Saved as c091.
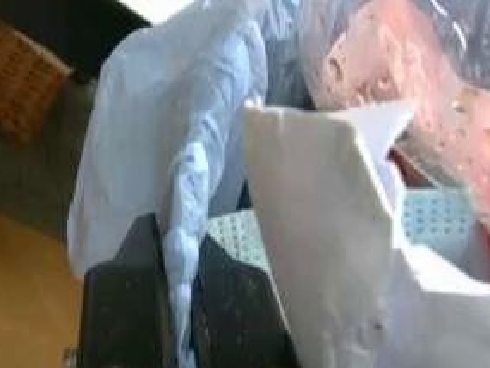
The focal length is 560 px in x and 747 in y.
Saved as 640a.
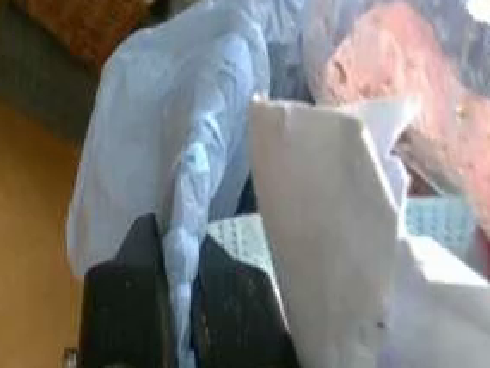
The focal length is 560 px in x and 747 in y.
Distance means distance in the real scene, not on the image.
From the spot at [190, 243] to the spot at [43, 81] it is one hundred four centimetres.
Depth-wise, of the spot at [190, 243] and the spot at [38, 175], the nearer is the spot at [190, 243].
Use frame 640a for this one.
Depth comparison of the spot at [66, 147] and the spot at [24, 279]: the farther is the spot at [66, 147].
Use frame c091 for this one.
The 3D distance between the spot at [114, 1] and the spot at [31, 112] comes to eighty-seven centimetres.
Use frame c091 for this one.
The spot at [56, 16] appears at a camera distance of twenty-six centimetres.
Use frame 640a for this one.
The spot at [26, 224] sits ninety-eight centimetres from the camera.
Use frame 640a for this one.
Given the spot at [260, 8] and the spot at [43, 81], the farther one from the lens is the spot at [43, 81].
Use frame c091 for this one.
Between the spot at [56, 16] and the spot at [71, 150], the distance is ninety-five centimetres.
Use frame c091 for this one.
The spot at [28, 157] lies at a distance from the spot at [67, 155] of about nine centimetres.
